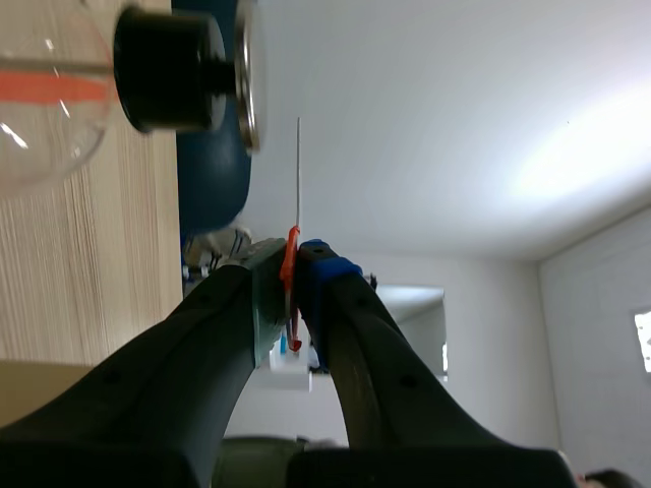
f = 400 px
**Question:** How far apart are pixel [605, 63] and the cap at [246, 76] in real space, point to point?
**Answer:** Around 1.283m.

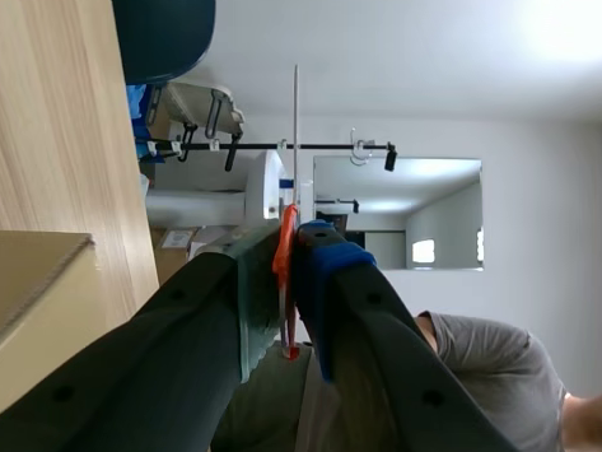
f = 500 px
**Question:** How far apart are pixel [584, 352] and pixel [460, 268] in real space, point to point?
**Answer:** Around 0.715m.

